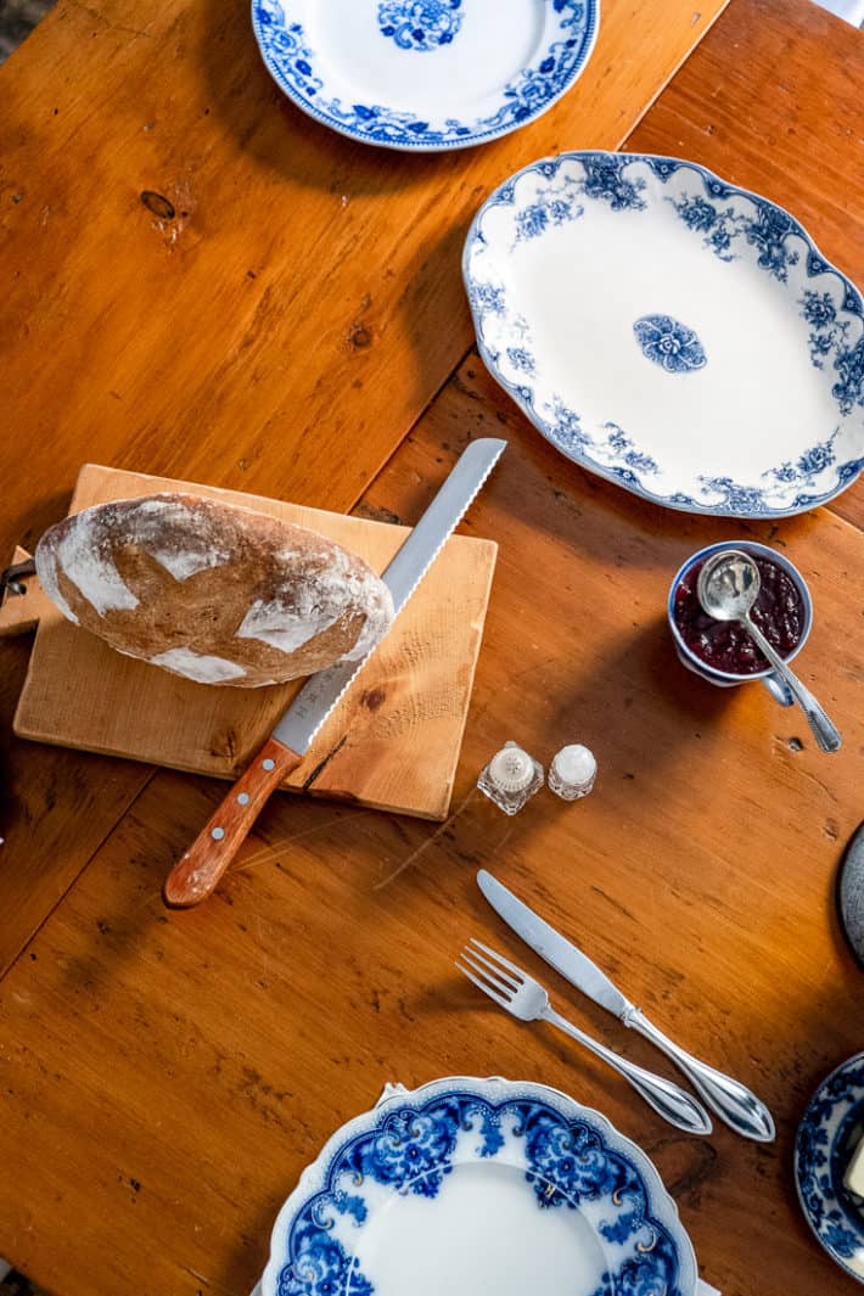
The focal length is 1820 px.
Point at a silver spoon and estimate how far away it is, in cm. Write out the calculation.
Position in the image: (735, 604)
Edge pixels: (711, 557), (836, 750)
Size in pixels = √((836 − 711)² + (750 − 557)²) = 230 px
True size ≈ 13.4 cm
Depth = focal length × true size / size in pixels = 1820 × 13.4 / 230 = 106.0 cm
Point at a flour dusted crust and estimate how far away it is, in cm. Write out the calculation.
Position in the image: (213, 590)
Edge pixels: (37, 556), (388, 623)
Size in pixels = √((388 − 37)² + (623 − 556)²) = 357 px
True size ≈ 18.9 cm
Depth = focal length × true size / size in pixels = 1820 × 18.9 / 357 = 96.4 cm
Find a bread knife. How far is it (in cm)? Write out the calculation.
Position in the image: (321, 694)
Edge pixels: (174, 908), (497, 441)
Size in pixels = √((497 − 174)² + (908 − 441)²) = 568 px
True size ≈ 32.8 cm
Depth = focal length × true size / size in pixels = 1820 × 32.8 / 568 = 105.1 cm
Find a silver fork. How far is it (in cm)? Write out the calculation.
Position in the image: (542, 1010)
Edge pixels: (464, 953), (710, 1132)
Size in pixels = √((710 − 464)² + (1132 − 953)²) = 304 px
True size ≈ 17.5 cm
Depth = focal length × true size / size in pixels = 1820 × 17.5 / 304 = 104.8 cm
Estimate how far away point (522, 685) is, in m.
1.10
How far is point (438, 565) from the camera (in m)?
1.10
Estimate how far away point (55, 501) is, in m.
1.11
